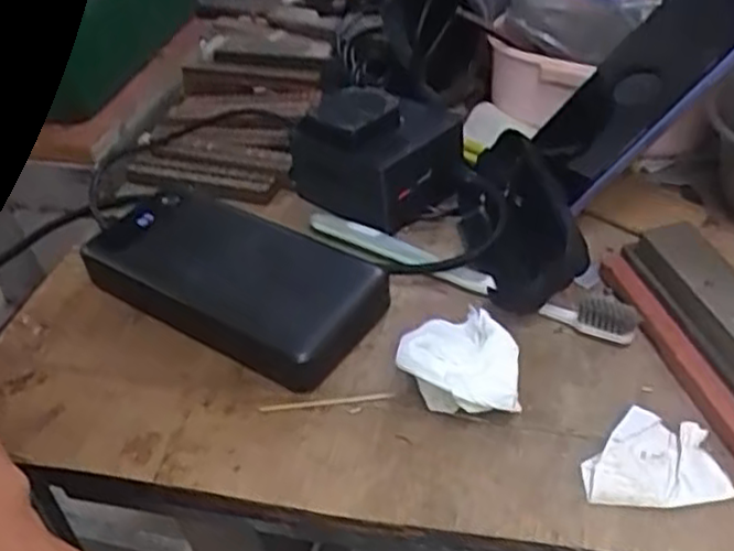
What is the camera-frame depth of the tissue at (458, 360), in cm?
34.3
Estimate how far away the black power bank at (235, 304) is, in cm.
39.5
